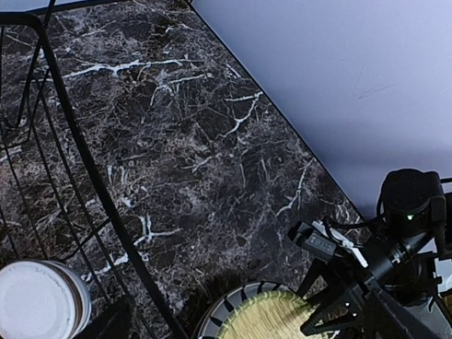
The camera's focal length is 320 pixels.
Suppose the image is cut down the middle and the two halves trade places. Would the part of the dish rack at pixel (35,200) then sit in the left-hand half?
no
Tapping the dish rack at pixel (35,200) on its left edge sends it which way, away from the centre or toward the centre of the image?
toward the centre
